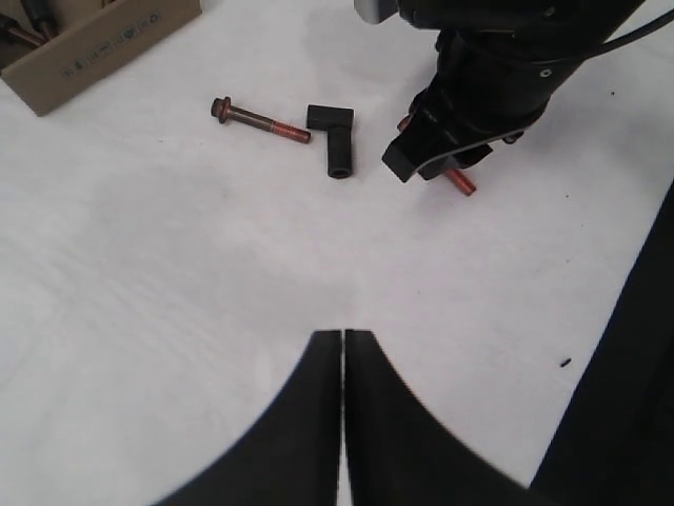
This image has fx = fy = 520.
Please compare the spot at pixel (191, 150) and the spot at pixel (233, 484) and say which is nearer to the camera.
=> spot at pixel (233, 484)
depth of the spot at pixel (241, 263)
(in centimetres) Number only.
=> 35.3
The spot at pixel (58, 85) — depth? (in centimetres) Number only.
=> 36.9
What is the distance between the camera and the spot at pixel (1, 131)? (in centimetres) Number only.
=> 37.6
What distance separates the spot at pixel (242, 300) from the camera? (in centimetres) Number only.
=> 34.5
